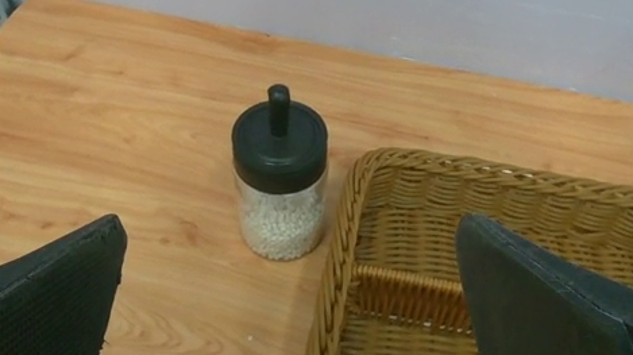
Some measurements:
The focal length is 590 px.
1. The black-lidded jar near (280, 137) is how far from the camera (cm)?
36.6 centimetres
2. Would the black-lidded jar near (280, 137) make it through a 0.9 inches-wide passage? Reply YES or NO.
NO
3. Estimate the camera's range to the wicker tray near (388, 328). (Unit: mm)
394 millimetres
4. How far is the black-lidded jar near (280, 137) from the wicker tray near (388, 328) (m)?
0.151 metres
